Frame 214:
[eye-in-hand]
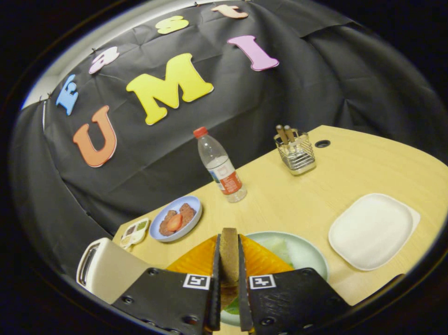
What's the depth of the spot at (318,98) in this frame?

60.9 cm

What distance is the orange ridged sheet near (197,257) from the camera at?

9.1 cm

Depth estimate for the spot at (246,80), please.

57.2 cm

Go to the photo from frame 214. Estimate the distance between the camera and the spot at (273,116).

64.3 cm

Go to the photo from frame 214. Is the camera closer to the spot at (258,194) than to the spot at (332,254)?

no

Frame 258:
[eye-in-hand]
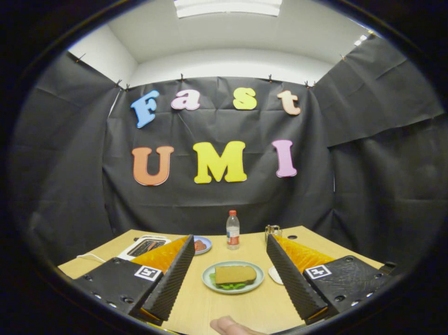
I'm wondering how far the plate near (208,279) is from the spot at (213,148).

86.7 cm

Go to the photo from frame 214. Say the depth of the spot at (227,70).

55.0 cm

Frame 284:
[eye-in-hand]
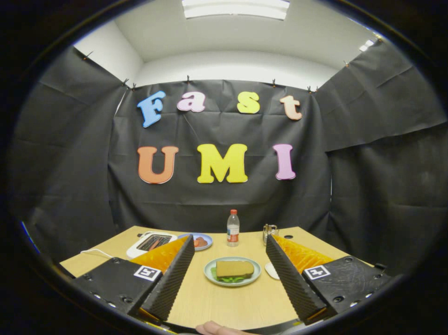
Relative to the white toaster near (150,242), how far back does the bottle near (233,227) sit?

28.3 cm

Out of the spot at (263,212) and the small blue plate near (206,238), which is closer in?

the small blue plate near (206,238)

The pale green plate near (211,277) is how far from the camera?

36.7 cm

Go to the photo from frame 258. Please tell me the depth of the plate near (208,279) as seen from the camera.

34.7 cm

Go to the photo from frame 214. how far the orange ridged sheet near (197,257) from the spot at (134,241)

45.9 cm

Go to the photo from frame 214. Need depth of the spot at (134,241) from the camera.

37.9 cm

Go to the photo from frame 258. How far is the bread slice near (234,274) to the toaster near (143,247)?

29.1 cm

